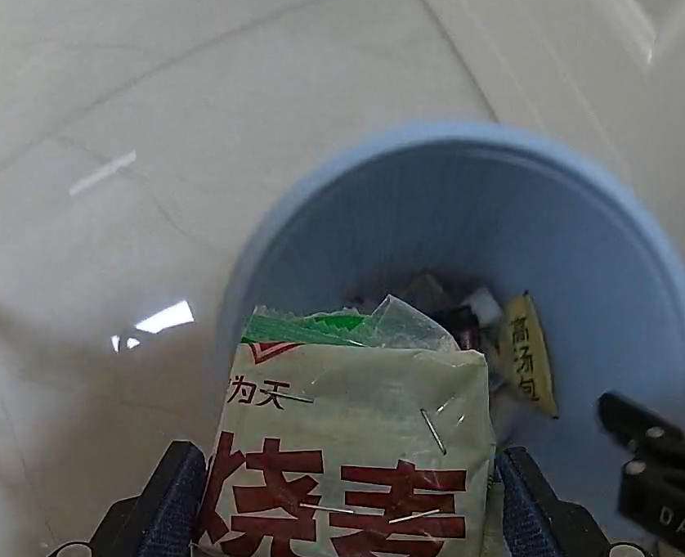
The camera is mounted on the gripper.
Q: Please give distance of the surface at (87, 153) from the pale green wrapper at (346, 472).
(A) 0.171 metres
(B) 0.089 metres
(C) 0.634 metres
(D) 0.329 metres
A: C
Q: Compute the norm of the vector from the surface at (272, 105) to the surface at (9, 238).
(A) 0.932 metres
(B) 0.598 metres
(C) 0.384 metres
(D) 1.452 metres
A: C
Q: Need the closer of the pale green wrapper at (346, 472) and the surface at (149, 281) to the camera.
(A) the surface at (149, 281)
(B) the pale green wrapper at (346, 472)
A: B
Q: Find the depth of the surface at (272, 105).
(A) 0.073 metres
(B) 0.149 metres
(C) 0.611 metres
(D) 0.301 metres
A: C
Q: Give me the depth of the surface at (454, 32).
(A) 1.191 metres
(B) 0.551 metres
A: B
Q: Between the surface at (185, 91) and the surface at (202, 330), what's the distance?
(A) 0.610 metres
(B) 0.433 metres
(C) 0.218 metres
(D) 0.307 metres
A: D
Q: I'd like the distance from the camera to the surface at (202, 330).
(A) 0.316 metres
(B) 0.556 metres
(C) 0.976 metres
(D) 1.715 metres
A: B
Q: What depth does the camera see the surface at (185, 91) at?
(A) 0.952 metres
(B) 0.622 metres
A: B
